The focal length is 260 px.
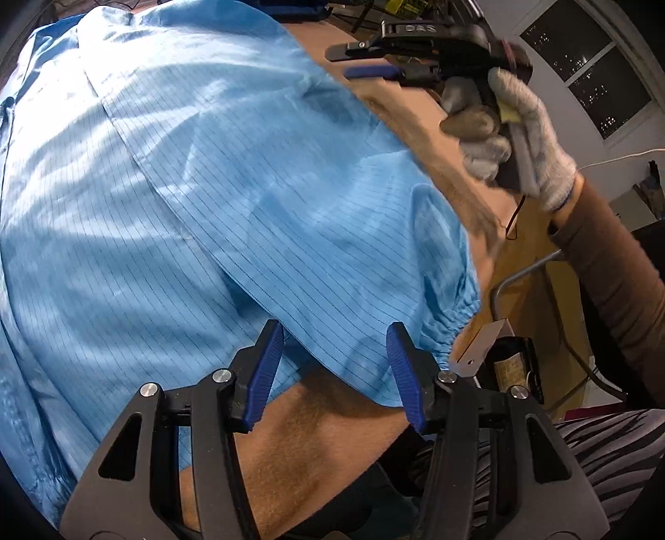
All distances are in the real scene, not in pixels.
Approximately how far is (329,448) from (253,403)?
0.091 m

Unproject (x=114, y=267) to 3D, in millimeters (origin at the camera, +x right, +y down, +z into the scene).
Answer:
(-127, 2, 107)

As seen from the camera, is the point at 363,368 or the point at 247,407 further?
the point at 363,368

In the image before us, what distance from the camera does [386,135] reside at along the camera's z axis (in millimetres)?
229

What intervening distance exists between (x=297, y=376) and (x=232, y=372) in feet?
0.228

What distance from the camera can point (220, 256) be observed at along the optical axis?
129mm

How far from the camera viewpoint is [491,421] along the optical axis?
59 mm

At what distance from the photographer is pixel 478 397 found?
0.064 meters

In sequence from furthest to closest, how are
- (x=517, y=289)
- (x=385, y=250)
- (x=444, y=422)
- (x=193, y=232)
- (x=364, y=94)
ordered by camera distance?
1. (x=517, y=289)
2. (x=364, y=94)
3. (x=385, y=250)
4. (x=193, y=232)
5. (x=444, y=422)

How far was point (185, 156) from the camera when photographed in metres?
0.139

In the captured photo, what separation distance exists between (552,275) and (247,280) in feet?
4.990

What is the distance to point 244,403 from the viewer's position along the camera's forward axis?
0.066 m

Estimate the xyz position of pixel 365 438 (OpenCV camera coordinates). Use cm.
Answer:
(2.0, 11.1, 13.6)

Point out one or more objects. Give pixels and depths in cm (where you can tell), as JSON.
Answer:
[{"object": "brown blanket", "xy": [332, 436], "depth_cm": 12.9}, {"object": "light blue pinstriped garment", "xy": [199, 199], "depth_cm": 13.6}, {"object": "metal bar", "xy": [519, 274]}, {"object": "elastic cuff", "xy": [453, 324]}, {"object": "dark window", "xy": [590, 70]}]

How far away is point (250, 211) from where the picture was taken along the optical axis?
14.7 centimetres

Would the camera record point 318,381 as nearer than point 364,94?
Yes

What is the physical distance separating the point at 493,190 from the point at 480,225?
9.6 cm

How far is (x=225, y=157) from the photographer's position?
0.149 metres
